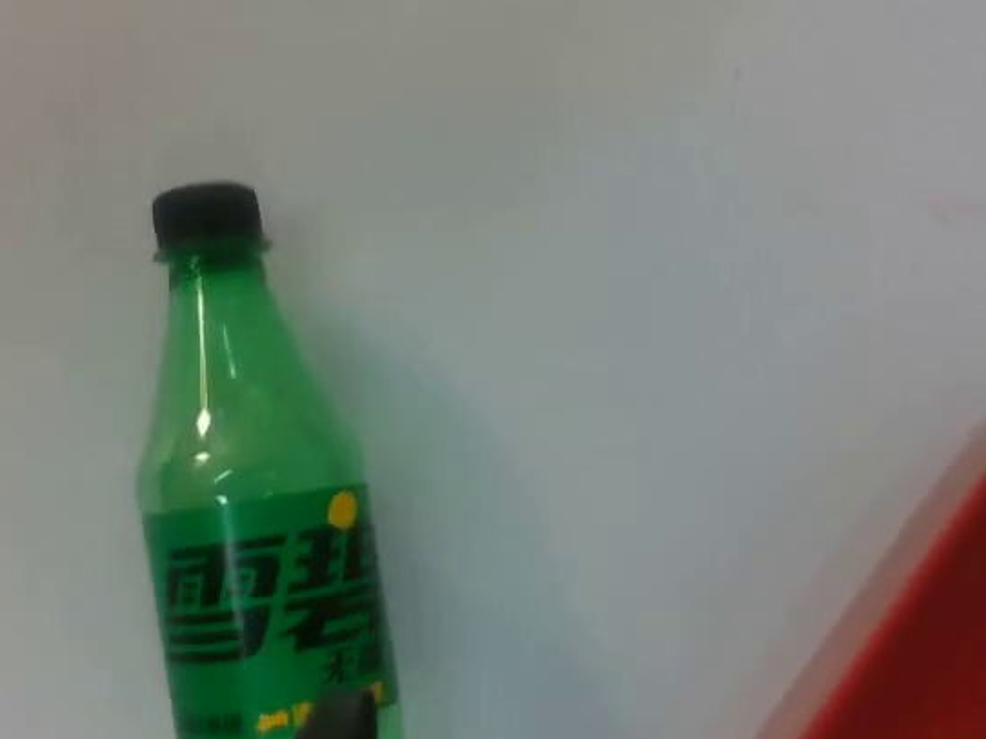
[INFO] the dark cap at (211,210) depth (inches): 11
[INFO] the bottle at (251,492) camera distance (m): 0.28
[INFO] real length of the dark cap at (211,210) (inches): 1
